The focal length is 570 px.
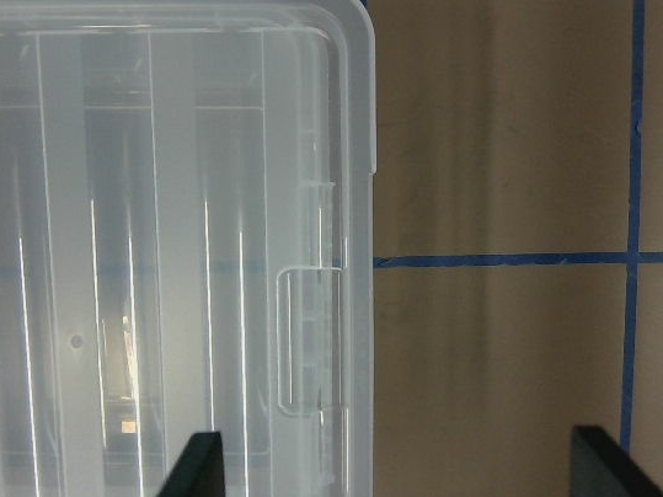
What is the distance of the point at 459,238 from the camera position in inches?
19.61

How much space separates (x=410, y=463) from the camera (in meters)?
0.528

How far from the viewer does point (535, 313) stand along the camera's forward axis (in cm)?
50.6

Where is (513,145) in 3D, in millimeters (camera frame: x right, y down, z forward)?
(158, -89, 486)

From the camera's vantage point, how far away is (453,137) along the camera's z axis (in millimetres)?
486

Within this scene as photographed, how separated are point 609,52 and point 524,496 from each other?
40.8 centimetres

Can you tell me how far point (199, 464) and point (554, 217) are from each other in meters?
0.434

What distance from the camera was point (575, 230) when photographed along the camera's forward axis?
0.494 metres

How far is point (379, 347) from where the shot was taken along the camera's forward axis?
51.5cm

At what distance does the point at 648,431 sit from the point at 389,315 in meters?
0.265

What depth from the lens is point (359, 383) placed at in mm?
353

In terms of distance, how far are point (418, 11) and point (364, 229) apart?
237 mm

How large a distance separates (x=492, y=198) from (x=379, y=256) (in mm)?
112

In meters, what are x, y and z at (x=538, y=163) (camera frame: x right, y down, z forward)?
(0.180, -0.075, 0.487)

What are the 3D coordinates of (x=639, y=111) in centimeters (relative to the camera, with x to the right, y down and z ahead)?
(26.7, -11.9, 47.8)

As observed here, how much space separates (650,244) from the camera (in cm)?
49.4

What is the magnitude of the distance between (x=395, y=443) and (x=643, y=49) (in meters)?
0.411

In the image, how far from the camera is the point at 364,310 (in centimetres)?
34.7

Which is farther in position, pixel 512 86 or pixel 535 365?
pixel 535 365

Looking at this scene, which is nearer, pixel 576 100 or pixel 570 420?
pixel 576 100

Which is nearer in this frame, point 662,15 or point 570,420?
point 662,15
